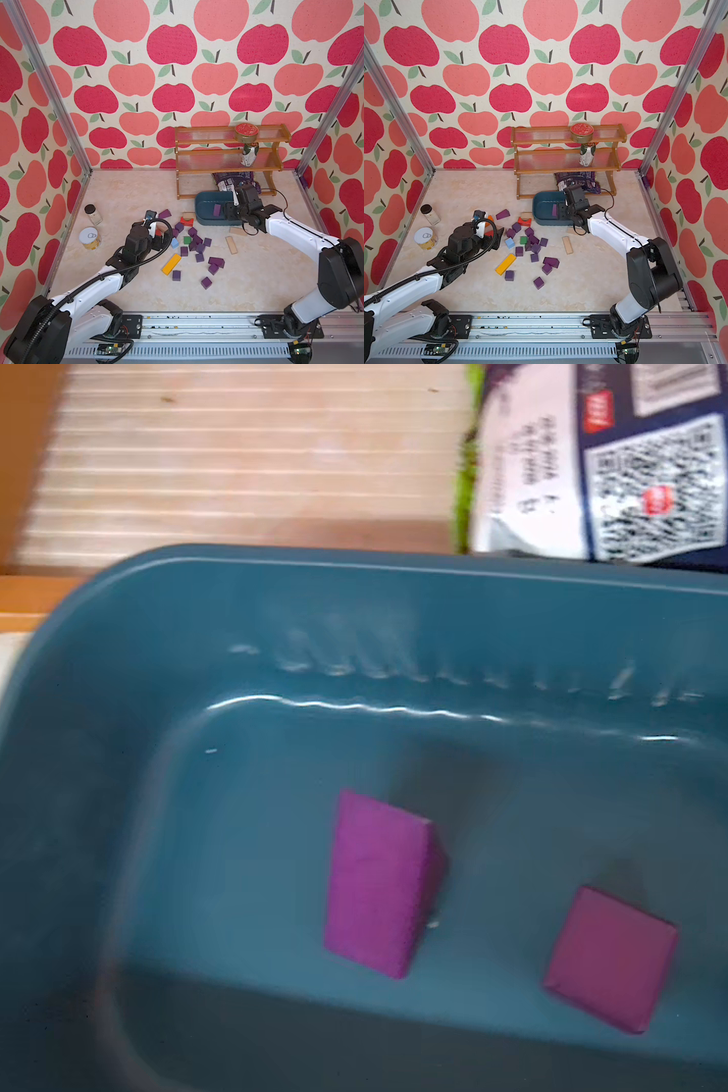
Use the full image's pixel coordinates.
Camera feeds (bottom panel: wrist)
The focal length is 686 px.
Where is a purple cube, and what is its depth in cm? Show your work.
Position in the image: (608, 958)
Edges: (559, 939), (664, 982)
Span in the image = √((664 − 559)² + (982 − 939)²) = 113 px
Actual span ≈ 3.0 cm
Distance from the camera = focal length × actual span / span in the image = 686 × 3.0 / 113 = 18.2 cm
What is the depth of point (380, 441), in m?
0.281
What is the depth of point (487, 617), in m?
0.198
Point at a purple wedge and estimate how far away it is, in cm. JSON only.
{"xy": [381, 888], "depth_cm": 20.3}
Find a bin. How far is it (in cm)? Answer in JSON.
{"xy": [34, 873], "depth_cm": 20.4}
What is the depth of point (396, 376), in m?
0.289
